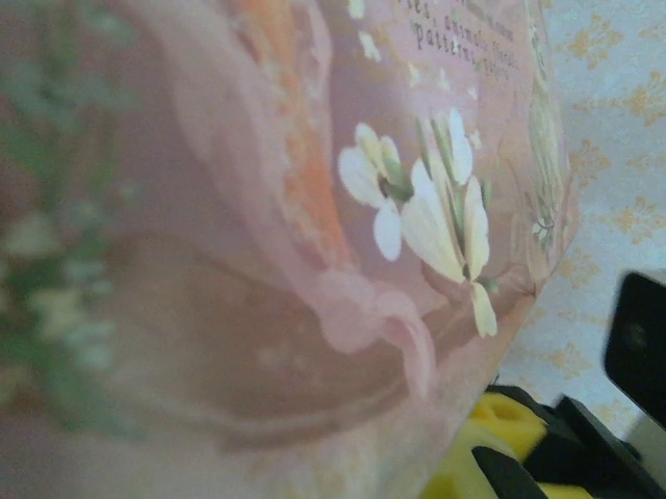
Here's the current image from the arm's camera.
How far away does the spot at pixel x=656, y=355 sit from the point where this was shot?
(A) 230 millimeters (B) 124 millimeters
(B)
what depth is the spot at pixel x=586, y=311 at
(A) 561 millimeters (B) 1049 millimeters
(A)
From the camera's point of view, is the spot at pixel x=566, y=267 or the spot at pixel x=594, y=35 farther away?
(A) the spot at pixel x=594, y=35 (B) the spot at pixel x=566, y=267
(B)
Where along the depth axis is the spot at pixel x=607, y=98, counting from the camera?
(A) 490 millimeters (B) 225 millimeters (C) 103 millimeters (D) 1069 millimeters
(A)
Give the depth of the spot at pixel x=604, y=323 relative to the camera.
(A) 1126 millimeters (B) 133 millimeters (C) 552 millimeters (D) 271 millimeters
(C)
Any idea how far the spot at pixel x=594, y=35 is from the spot at pixel x=604, y=323?
(A) 367 millimeters (B) 578 millimeters
(A)
Tell me the distance from the camera to the spot at pixel x=657, y=263.
(A) 502 millimeters (B) 273 millimeters
(A)
